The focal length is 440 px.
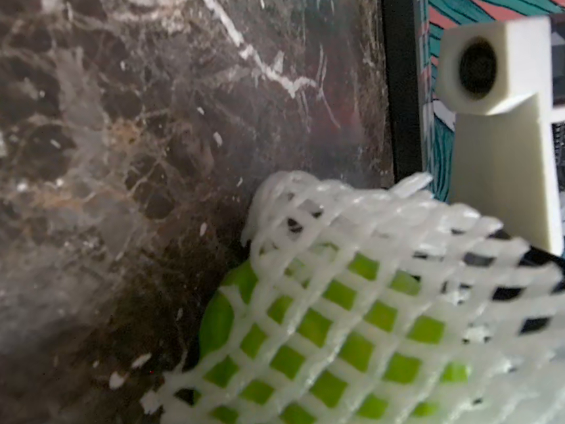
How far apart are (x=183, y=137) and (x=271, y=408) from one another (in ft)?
0.236

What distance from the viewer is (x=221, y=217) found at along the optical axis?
0.476ft

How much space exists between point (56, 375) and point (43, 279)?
0.061 feet

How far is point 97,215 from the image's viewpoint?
94mm

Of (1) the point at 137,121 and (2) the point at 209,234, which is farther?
(2) the point at 209,234

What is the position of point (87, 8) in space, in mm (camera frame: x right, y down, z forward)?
(-43, -42, 92)

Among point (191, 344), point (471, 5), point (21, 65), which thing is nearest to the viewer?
point (21, 65)

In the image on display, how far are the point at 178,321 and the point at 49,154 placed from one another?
0.193 ft

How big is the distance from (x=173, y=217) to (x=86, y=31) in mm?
50

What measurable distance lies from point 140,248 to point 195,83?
0.052 metres

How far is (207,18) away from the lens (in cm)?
13.9

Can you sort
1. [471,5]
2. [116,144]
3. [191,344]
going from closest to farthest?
[116,144]
[191,344]
[471,5]

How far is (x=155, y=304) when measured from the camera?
112 mm

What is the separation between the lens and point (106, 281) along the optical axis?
0.097 meters

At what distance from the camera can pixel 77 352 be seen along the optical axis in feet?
0.289

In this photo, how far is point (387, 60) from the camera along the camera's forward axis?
17.50 inches

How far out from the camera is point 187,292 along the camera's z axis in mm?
126

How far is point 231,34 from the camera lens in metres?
0.154

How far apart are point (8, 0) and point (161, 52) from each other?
0.150 ft

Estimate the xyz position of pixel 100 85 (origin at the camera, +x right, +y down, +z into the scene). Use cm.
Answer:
(-4.1, -2.7, 9.5)

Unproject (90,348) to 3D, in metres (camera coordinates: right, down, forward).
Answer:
(-0.042, 0.028, 0.092)

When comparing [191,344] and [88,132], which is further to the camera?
[191,344]
